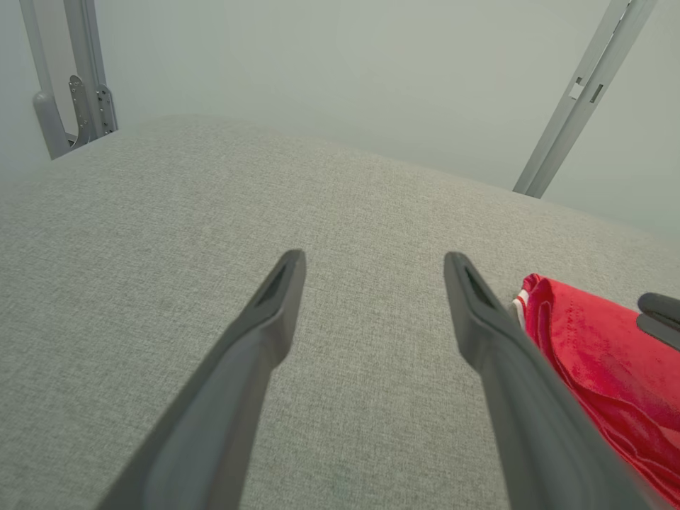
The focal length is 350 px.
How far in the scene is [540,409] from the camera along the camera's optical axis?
59 millimetres

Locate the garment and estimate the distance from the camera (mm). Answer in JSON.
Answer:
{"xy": [615, 376], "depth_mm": 196}

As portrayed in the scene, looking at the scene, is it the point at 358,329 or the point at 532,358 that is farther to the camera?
the point at 358,329

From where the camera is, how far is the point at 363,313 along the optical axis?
236mm

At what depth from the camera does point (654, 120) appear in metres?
0.62

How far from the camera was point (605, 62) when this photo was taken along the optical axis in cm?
58.2

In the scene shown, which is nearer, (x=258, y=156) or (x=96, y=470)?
(x=96, y=470)

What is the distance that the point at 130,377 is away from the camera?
18.4cm

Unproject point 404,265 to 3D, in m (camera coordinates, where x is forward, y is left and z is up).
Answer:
(0.279, -0.053, -0.009)

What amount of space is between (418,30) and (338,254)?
1.830 ft

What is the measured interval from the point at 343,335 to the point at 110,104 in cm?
91.6

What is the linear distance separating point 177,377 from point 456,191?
1.143 feet

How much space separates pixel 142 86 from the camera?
2.592 ft

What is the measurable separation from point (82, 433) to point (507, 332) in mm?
191

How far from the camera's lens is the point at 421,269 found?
278 mm

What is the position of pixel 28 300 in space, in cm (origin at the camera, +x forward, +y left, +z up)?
(20.6, 18.2, -2.7)

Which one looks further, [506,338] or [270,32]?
[270,32]

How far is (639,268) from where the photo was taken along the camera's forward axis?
347 mm
